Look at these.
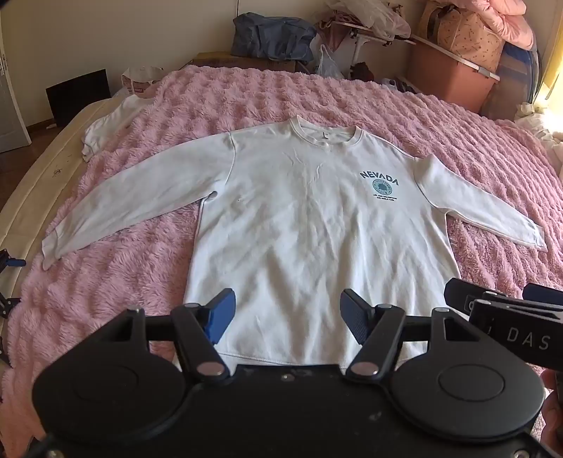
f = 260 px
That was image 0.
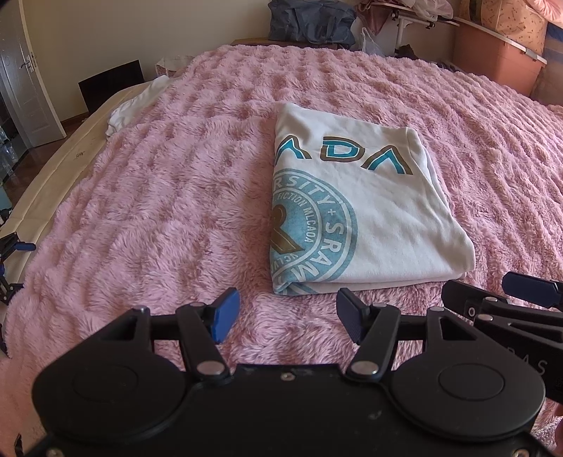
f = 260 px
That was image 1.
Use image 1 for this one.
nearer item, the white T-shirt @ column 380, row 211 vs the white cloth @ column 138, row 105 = The white T-shirt.
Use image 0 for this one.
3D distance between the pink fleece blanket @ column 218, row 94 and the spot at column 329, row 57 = 1.16 meters.
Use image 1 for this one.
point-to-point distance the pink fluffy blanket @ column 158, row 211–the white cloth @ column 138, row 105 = 0.59 meters.
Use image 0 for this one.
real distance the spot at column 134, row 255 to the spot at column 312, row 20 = 1.78 meters.
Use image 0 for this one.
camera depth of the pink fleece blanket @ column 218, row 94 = 0.73 meters.
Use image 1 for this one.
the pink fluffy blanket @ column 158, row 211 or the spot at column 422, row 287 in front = The spot at column 422, row 287.
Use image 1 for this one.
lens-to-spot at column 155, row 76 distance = 1.56 meters.
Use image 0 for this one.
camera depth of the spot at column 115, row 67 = 1.36 meters.
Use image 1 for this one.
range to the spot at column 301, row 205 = 0.30 meters.
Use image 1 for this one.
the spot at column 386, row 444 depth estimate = 0.04 meters.
